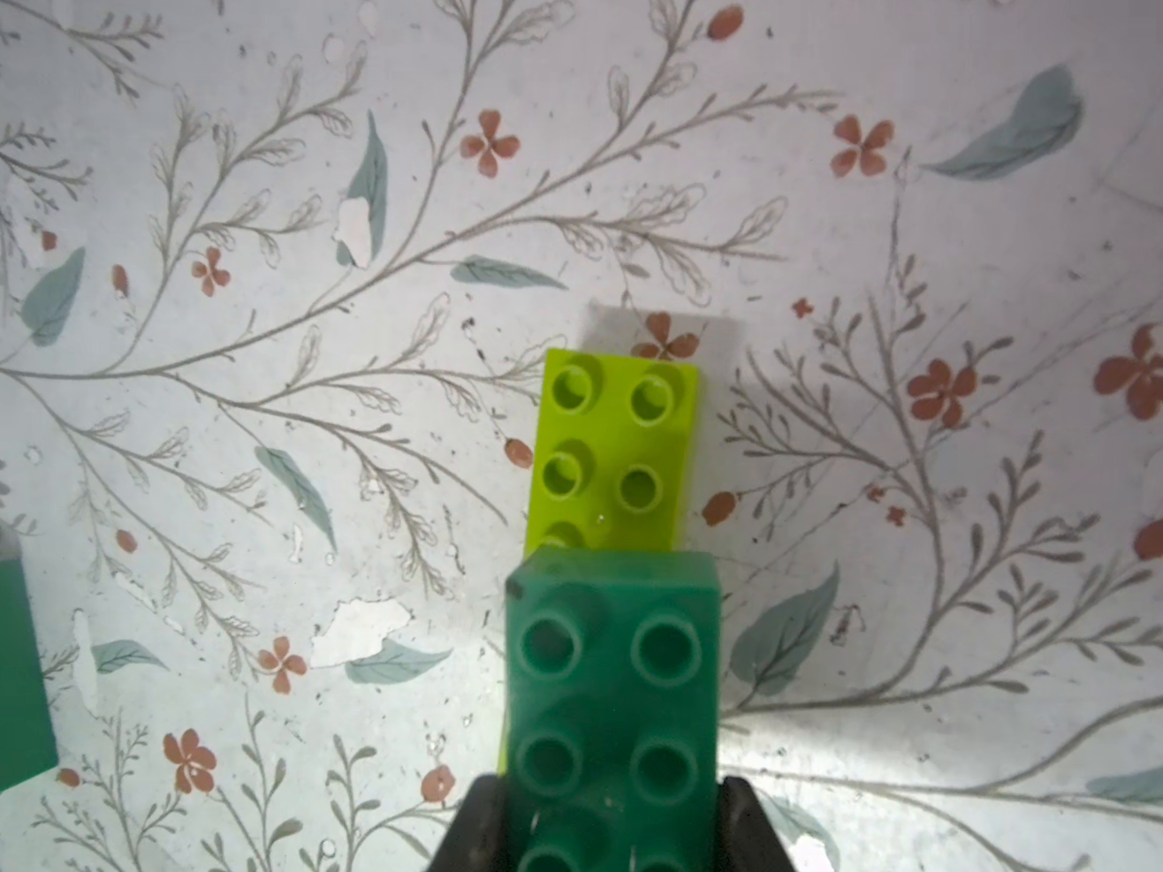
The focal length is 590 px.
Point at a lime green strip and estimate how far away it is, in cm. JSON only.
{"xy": [615, 445], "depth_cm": 12.2}
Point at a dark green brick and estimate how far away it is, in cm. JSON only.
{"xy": [611, 739], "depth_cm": 8.8}
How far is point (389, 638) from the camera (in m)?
0.159
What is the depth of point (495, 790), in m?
0.088
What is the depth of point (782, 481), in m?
0.131
